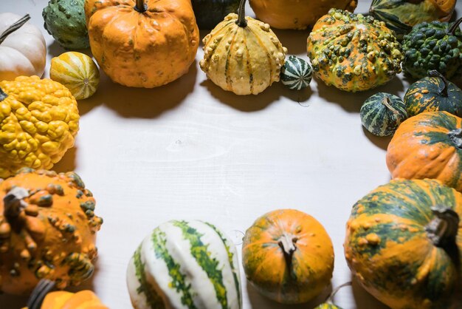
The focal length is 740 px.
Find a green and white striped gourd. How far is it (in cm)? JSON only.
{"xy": [383, 114], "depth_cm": 90.2}
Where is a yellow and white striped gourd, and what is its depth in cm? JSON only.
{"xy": [76, 74], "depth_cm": 92.4}
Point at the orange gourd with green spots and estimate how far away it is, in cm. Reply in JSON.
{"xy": [353, 51], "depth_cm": 94.0}
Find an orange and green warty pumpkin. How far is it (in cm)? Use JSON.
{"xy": [288, 256], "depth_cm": 73.7}
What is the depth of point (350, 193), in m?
0.881
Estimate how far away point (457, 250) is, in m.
0.731
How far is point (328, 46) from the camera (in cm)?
95.1
